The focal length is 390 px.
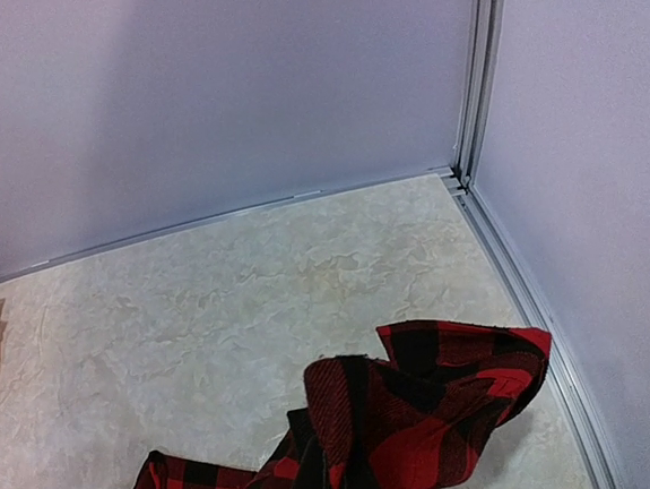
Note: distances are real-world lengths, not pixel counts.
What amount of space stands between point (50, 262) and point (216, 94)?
1.453ft

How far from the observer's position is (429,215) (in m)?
0.551

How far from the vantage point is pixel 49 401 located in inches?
16.33

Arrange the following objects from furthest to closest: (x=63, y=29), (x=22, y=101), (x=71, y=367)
(x=71, y=367) → (x=22, y=101) → (x=63, y=29)

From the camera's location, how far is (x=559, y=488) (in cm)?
29.7

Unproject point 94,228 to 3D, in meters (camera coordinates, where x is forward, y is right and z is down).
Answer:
(0.569, -0.388, -0.029)

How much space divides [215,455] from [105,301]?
294 millimetres

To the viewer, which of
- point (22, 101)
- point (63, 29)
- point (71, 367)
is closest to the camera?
point (63, 29)

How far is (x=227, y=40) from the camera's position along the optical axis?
0.408 m

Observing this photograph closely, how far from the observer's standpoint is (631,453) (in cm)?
29.2

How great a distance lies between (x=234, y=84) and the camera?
0.454 meters

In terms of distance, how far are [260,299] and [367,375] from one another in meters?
0.416

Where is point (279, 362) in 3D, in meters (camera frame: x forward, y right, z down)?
(0.434, -0.053, 0.137)

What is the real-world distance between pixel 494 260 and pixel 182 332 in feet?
1.423

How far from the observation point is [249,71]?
445 millimetres

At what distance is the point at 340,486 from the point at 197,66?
474 millimetres

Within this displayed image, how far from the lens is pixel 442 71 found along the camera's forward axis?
1.620 feet

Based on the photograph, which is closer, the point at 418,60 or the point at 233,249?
the point at 418,60

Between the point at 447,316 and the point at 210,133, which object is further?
the point at 210,133

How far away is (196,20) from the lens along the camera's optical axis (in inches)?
14.94

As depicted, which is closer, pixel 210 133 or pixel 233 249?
pixel 210 133

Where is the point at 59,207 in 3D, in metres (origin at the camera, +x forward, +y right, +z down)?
(0.520, -0.429, -0.061)

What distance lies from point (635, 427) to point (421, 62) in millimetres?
529
